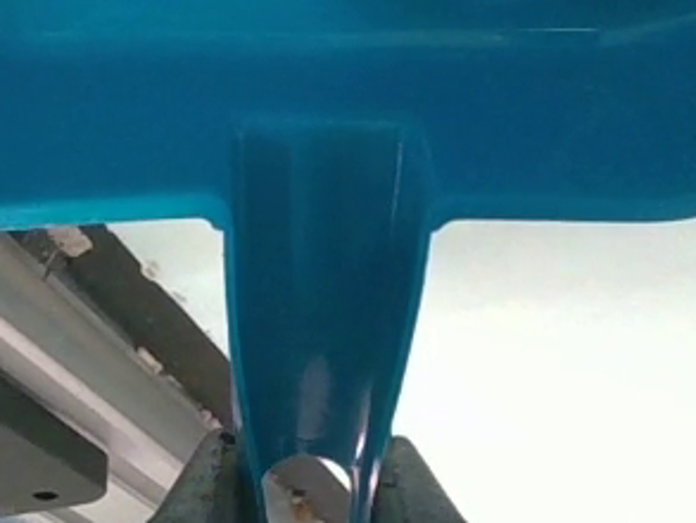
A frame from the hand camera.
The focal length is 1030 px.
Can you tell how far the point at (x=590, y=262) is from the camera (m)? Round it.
0.19 meters.
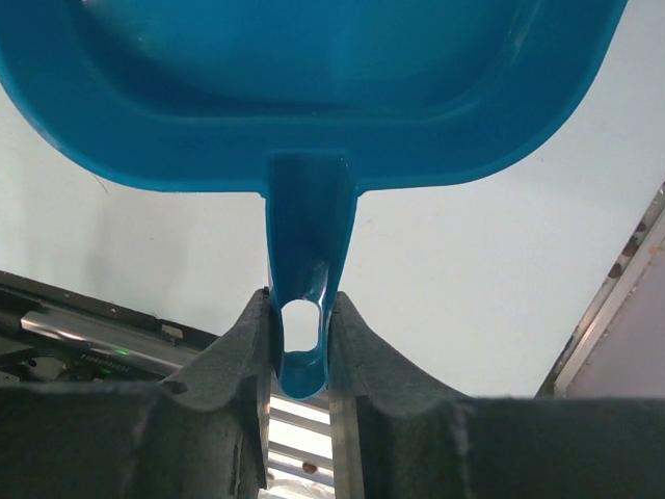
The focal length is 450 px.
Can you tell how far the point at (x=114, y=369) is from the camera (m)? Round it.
0.29 meters.
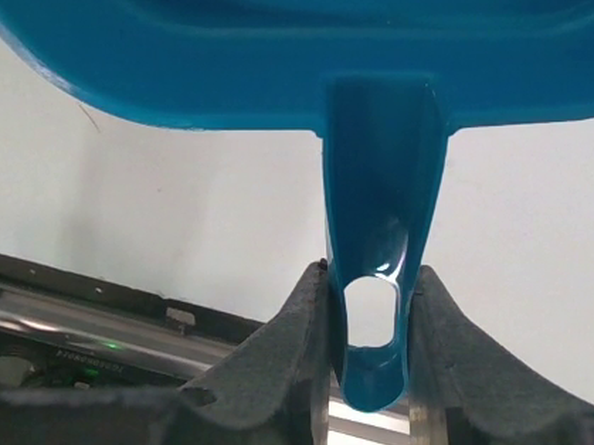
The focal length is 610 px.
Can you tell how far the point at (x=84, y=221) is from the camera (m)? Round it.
0.29 meters.
